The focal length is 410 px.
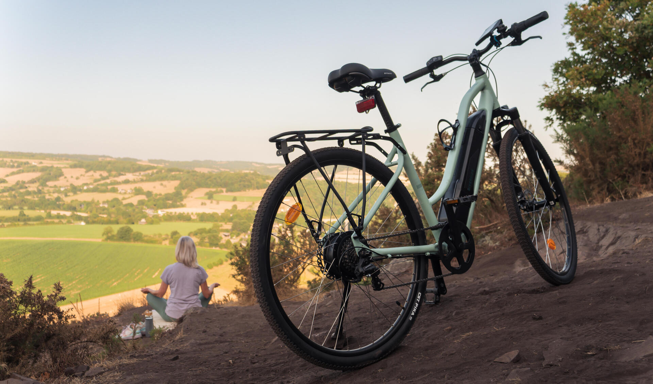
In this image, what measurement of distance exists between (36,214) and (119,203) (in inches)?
218

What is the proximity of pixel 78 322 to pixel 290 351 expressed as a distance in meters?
2.91

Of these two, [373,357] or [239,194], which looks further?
[239,194]

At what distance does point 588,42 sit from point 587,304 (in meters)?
10.8

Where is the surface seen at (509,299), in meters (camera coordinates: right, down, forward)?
(1.27, 0.75, 2.83)

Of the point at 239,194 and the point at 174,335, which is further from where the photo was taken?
the point at 239,194

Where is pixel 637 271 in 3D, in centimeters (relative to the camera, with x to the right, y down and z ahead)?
(212, 54, 278)

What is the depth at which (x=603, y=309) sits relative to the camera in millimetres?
2170

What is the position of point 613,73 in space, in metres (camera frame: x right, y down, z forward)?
(7.47, -3.09, 10.60)

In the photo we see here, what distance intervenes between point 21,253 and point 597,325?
27748 millimetres

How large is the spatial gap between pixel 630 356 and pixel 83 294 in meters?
6.63

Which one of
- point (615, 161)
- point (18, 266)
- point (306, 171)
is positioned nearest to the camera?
point (306, 171)

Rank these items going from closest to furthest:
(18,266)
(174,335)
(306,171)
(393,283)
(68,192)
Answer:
(306,171)
(393,283)
(174,335)
(18,266)
(68,192)

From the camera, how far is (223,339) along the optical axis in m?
3.55

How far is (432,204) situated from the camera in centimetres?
260

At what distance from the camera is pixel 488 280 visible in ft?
12.9

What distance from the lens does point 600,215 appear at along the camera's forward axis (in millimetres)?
5387

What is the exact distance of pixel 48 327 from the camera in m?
3.51

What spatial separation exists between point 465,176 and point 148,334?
12.5 ft

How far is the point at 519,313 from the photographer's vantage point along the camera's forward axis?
246 centimetres

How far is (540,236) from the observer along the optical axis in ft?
18.2

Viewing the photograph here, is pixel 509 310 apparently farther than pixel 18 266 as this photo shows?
No

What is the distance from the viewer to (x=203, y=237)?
2119 centimetres
